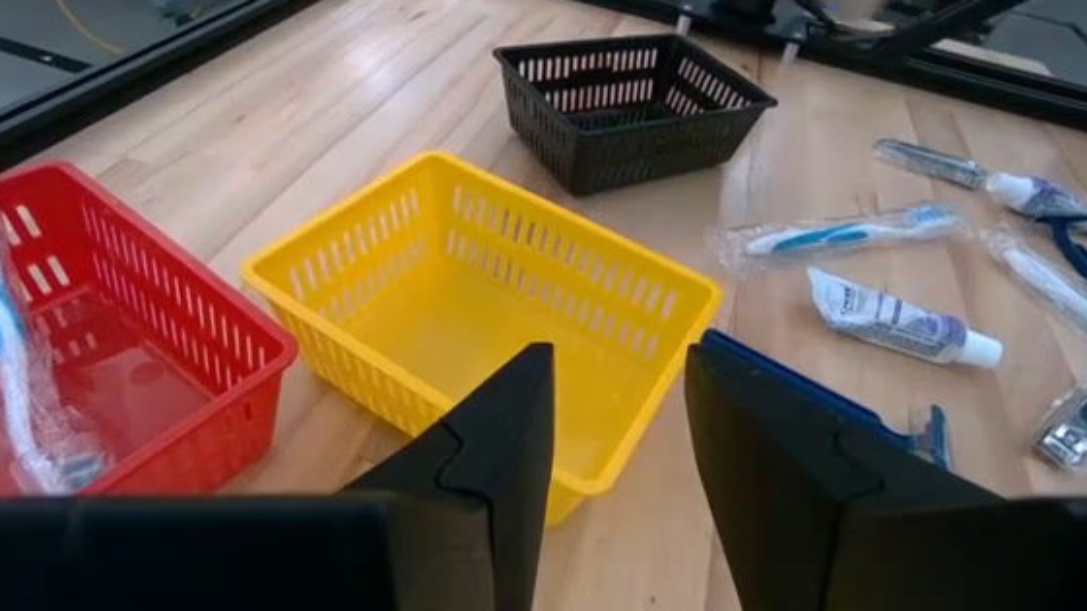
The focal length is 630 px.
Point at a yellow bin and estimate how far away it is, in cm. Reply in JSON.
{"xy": [447, 270], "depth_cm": 31.7}
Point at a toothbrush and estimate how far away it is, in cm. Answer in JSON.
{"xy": [930, 220], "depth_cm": 40.5}
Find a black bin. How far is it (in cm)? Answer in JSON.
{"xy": [662, 127], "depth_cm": 36.5}
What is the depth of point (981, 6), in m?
0.55
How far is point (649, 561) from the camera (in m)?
0.23
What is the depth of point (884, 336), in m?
0.33
